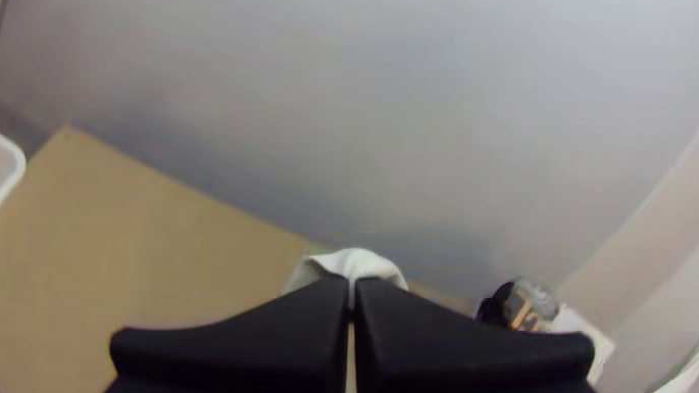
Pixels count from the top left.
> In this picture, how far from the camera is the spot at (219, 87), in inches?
24
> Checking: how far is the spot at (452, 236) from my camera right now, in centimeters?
89
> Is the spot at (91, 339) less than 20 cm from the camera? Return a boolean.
False
